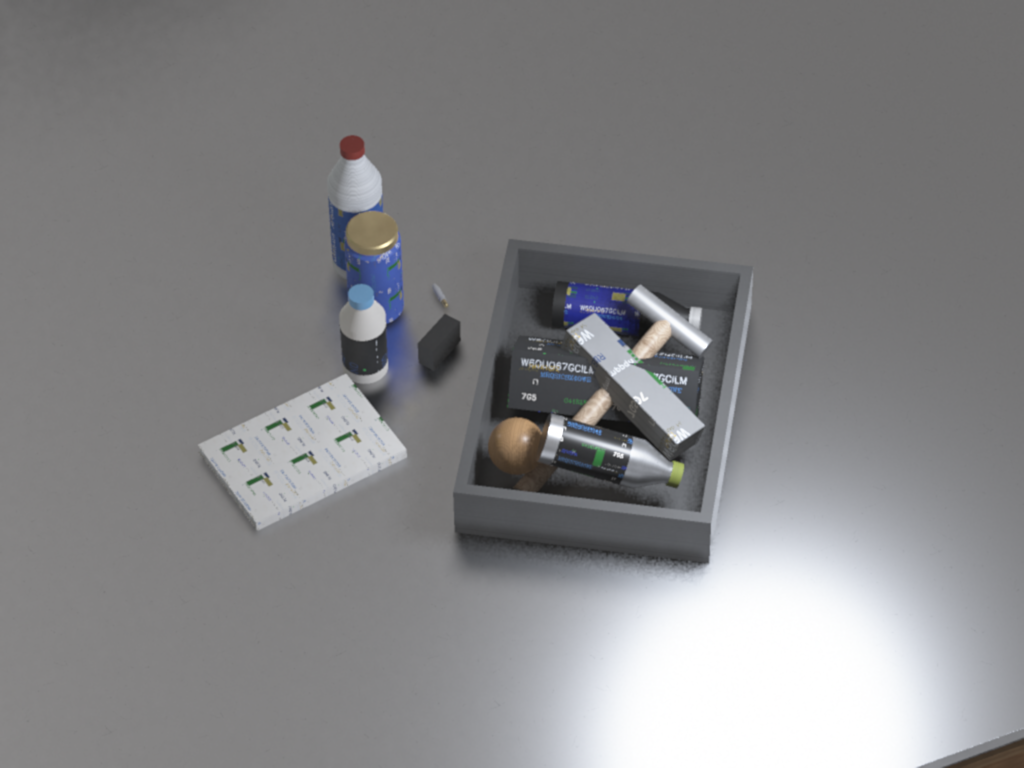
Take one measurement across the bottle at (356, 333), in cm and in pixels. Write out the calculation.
Physical size ≈ 5.4 cm
Edges: (340, 335), (385, 332)
Apparent size = √((385 − 340)² + (335 − 332)²) = 45 px
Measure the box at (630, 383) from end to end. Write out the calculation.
Physical size ≈ 20.1 cm
Edges: (574, 326), (690, 446)
Apparent size = √((690 − 574)² + (446 − 326)²) = 167 px
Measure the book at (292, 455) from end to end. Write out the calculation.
Physical size ≈ 20.7 cm
Edges: (226, 488), (378, 414)
Apparent size = √((378 − 226)² + (488 − 414)²) = 169 px
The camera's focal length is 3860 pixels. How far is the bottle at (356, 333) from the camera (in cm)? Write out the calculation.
Distance from the camera = focal length × physical size ÷ apparent size = 3860 × 5.4 ÷ 45 = 463.2 cm
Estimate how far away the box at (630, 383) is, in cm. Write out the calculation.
Distance from the camera = focal length × physical size ÷ apparent size = 3860 × 20.1 ÷ 167 = 464.6 cm
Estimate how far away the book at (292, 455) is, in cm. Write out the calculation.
Distance from the camera = focal length × physical size ÷ apparent size = 3860 × 20.7 ÷ 169 = 472.8 cm
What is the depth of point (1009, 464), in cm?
456.7
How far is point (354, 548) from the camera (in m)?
4.497
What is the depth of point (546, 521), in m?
4.467
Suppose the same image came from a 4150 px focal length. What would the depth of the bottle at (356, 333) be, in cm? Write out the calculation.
Distance from the camera = focal length × physical size ÷ apparent size = 4150 × 5.4 ÷ 45 = 498.0 cm
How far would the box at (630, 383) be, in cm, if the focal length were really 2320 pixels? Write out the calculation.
Distance from the camera = focal length × physical size ÷ apparent size = 2320 × 20.1 ÷ 167 = 279.2 cm
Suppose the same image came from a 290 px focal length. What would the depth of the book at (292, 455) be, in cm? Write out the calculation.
Distance from the camera = focal length × physical size ÷ apparent size = 290 × 20.7 ÷ 169 = 35.5 cm
